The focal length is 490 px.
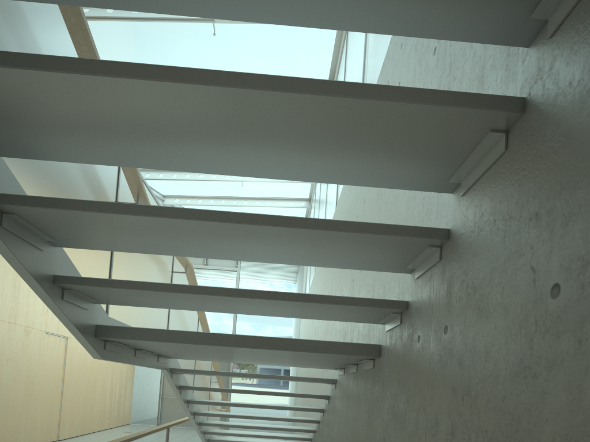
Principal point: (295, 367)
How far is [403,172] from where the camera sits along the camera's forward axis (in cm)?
151

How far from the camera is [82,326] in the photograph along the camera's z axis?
240cm

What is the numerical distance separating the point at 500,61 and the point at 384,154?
1.23 ft

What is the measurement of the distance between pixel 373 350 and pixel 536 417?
162 centimetres

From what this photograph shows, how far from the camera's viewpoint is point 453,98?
1.15 m

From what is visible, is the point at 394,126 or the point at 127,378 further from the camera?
the point at 127,378

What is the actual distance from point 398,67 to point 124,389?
12.2 meters

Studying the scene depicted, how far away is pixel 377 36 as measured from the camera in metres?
3.69

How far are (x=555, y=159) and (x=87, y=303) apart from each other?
2115 mm

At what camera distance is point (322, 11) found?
1094 mm

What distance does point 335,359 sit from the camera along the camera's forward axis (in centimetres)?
305

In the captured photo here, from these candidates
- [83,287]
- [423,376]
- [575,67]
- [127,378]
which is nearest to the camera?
[575,67]

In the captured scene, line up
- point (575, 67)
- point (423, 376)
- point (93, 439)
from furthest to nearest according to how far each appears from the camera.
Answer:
point (93, 439) > point (423, 376) > point (575, 67)

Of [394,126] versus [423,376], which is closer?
[394,126]

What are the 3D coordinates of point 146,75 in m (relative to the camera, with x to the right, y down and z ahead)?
(-0.34, -0.67, 1.13)

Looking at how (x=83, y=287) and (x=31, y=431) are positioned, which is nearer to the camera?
(x=83, y=287)

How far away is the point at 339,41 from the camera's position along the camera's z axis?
676cm

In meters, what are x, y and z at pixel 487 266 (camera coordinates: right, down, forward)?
(0.52, -0.27, 1.31)

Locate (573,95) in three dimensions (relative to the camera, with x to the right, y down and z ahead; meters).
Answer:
(0.55, -0.53, 0.96)

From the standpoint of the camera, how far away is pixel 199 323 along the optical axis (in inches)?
233

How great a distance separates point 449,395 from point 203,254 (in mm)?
1133

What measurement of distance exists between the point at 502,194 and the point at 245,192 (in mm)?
12044

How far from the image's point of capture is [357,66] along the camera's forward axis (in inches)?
191
